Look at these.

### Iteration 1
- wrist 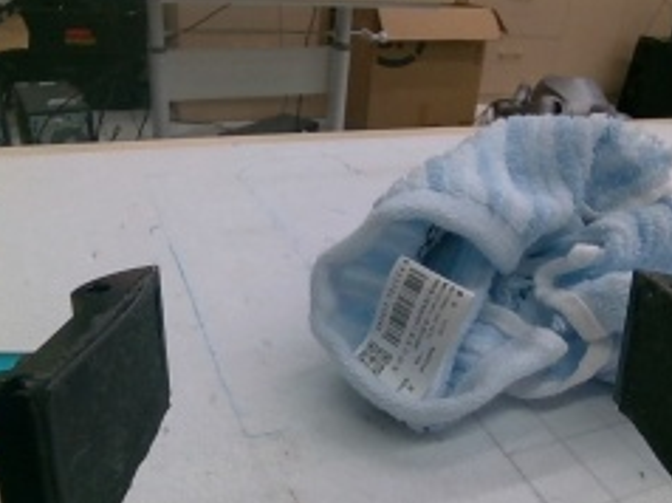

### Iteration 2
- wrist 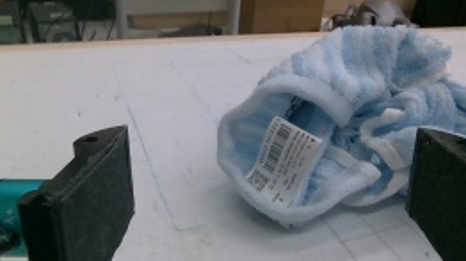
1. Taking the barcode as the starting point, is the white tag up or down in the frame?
down
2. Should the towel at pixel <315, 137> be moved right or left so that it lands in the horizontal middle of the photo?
left
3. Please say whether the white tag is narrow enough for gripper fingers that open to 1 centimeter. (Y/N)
N
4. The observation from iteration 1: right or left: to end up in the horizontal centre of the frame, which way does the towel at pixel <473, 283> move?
left
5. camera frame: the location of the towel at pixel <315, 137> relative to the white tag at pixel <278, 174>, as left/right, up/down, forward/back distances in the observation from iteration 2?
1.6 centimeters to the right, 1.8 centimeters up and 0.9 centimeters back
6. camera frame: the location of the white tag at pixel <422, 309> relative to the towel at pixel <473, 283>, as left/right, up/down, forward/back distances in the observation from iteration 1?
1.6 centimeters to the left, 0.7 centimeters down and 0.5 centimeters back
